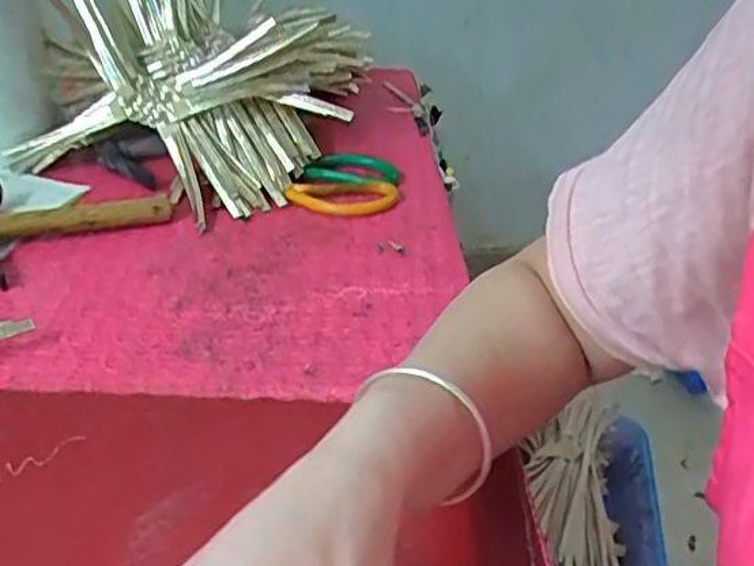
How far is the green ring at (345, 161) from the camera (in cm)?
69.9
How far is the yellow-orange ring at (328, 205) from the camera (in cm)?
66.0
